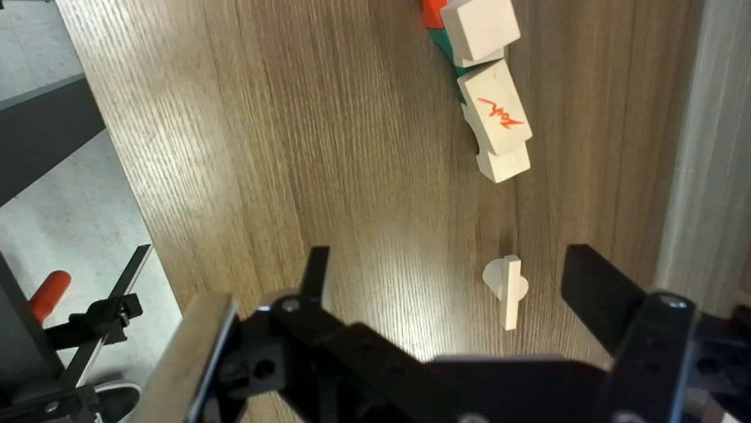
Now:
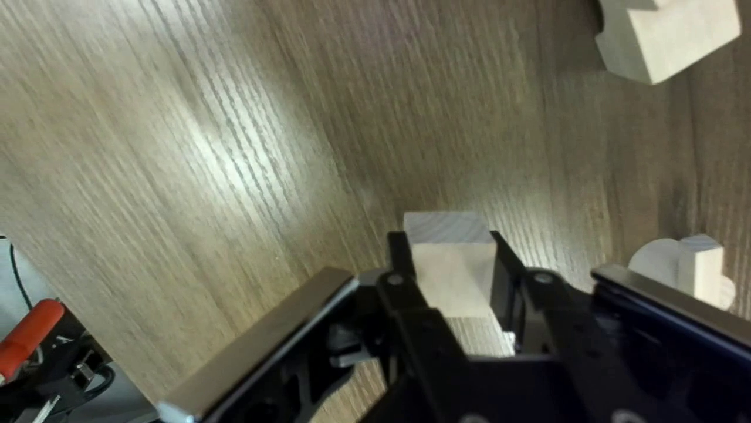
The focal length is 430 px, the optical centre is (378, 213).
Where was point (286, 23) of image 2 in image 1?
[336, 126]
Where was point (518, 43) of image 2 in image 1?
[442, 153]
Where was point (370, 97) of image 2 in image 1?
[368, 167]
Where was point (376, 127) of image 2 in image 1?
[369, 182]
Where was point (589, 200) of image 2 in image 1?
[467, 233]
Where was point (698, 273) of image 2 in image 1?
[510, 274]
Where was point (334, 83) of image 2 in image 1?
[353, 158]
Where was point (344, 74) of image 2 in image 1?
[358, 154]
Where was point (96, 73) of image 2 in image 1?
[232, 135]
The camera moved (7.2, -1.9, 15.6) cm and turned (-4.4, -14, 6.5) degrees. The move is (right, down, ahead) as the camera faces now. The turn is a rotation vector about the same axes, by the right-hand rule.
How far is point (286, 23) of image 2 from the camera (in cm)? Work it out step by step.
Match in image 1: (336, 126)
Lens distortion: small
Corrected for the turn = (336, 126) rotated by (4.4, 14, -6.5) degrees = (430, 90)
Disparity in x = 430 - 286 = 144 px
Pixels from centre = 430 - 378 = 52 px
Depth = (focal length * move right - pixels from centre * move ahead) / disparity = (430 * 7.2 - 52 * 15.6) / 144 = (3096 - 811.2) / 144 = 2284.8 / 144 = 15.9 cm
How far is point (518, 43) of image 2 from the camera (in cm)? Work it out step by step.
Match in image 1: (442, 153)
Lens distortion: small
Corrected for the turn = (442, 153) rotated by (4.4, 14, -6.5) degrees = (547, 100)
Disparity in y = 100 - 43 = 57 px
Pixels from centre = 100 - 213 = -113 px
Depth = (focal length * move down - pixels from centre * move ahead) / disparity = (430 * (-1.9) - (-113) * 15.6) / 57 = (-817 - (-1762.8)) / 57 = 945.8 / 57 = 16.6 cm
